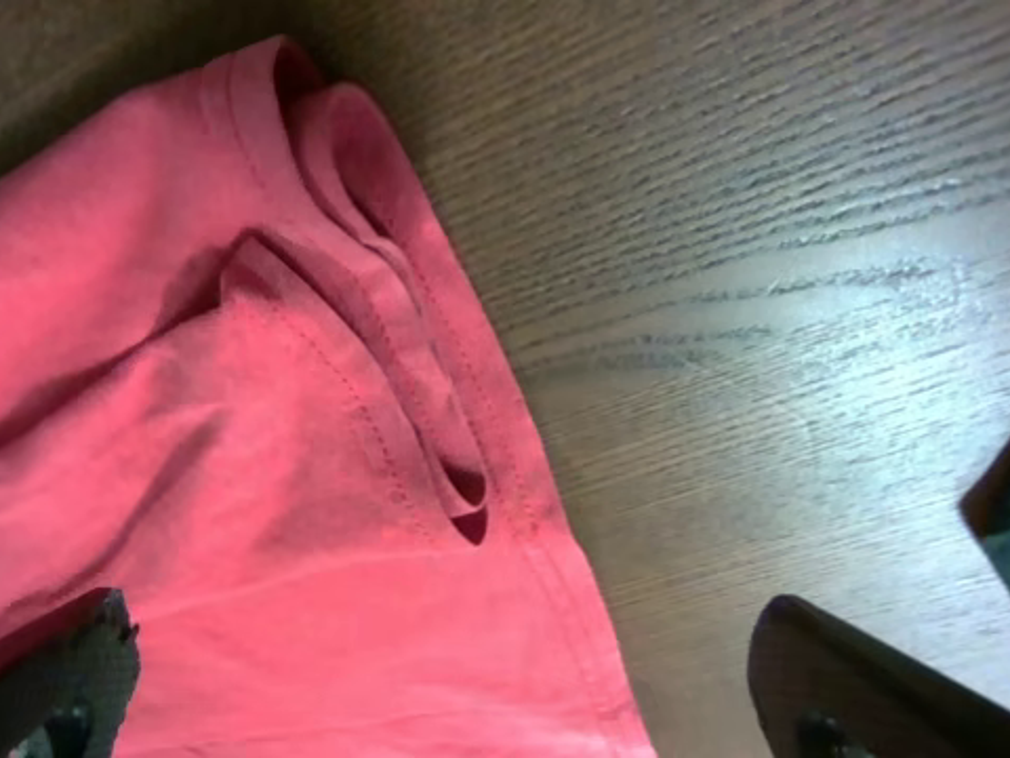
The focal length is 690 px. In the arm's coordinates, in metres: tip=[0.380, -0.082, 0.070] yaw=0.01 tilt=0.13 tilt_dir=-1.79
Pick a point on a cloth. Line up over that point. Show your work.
Cloth: pixel (150, 388)
Going straight down, the gripper lands at: (452, 363)
Error right in the picture ≈ -0.068 m
Error up in the picture ≈ -0.004 m
Picture right, in the arm's axes = (cos(yaw), sin(yaw)) = (cos(0.01), sin(0.01)) = (1.000, 0.010)
Picture up, in the arm's axes = (-sin(yaw), cos(yaw)) = (-0.010, 1.000)
Move = error right × picture right + error up × picture up = -0.068 × (1.000, 0.010) + (-0.004) × (-0.010, 1.000) = (-0.068, -0.005) m
Target = tip + move = (0.380, -0.082) + (-0.068, -0.005) = (0.312, -0.087) m
Distance to move = √((-0.068)² + (-0.005)²) = 0.068 m
Lined up before moving (within 0.02 m)? 0.068 ≥ 0.02, so no
